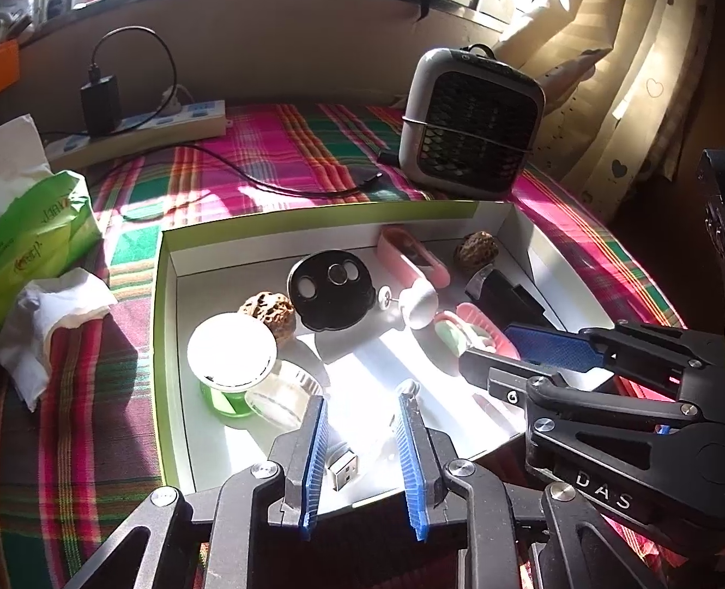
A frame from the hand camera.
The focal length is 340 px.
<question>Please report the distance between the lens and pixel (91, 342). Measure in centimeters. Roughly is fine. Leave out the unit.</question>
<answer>14</answer>
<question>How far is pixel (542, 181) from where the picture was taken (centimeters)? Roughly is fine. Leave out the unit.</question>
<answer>41</answer>
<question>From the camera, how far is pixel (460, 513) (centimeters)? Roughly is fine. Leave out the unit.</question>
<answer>6</answer>
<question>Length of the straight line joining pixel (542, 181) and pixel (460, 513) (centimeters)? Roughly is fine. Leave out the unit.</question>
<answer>46</answer>
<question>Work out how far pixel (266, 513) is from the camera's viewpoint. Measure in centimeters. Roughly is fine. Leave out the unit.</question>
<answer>6</answer>
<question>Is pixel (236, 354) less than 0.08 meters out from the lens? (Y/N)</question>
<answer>N</answer>
